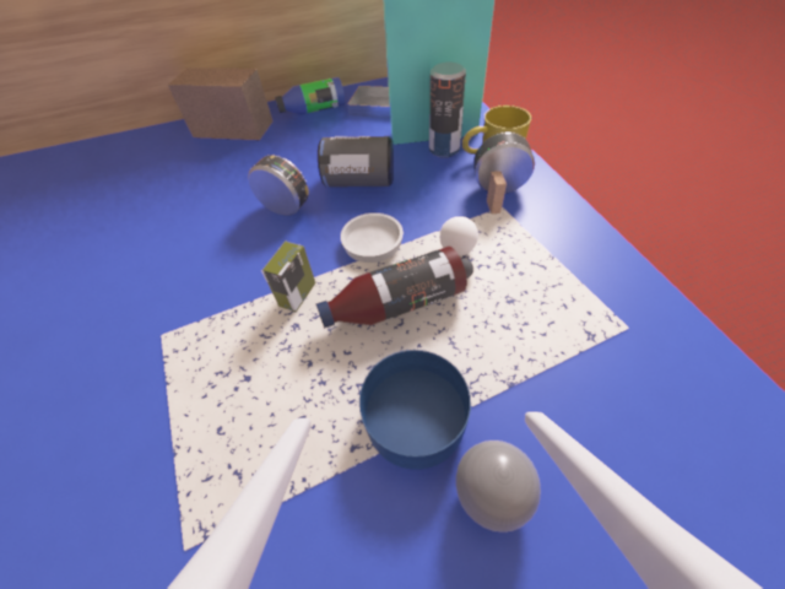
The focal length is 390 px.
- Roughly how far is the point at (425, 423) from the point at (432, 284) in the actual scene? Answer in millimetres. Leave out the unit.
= 148
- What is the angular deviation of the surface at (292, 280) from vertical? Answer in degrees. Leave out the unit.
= 0
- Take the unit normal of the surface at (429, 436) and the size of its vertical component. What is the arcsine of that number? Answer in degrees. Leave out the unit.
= 90
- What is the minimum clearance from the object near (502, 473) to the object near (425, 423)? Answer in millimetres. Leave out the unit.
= 11
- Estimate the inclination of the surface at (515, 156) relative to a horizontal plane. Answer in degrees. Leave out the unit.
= 90
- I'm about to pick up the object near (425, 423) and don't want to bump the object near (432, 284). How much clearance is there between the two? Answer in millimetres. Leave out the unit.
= 56
